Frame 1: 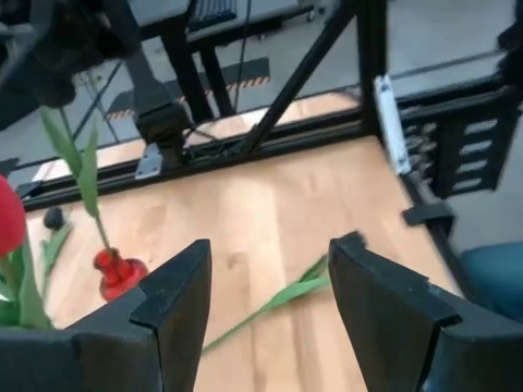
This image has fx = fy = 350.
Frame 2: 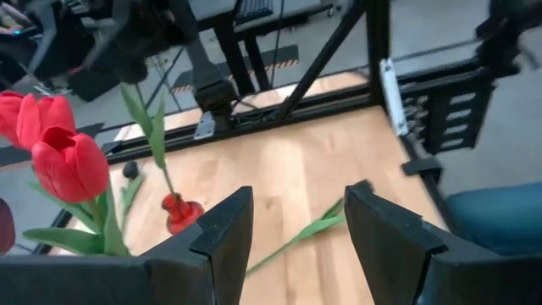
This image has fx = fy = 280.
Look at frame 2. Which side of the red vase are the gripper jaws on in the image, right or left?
right
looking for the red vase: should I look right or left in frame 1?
left
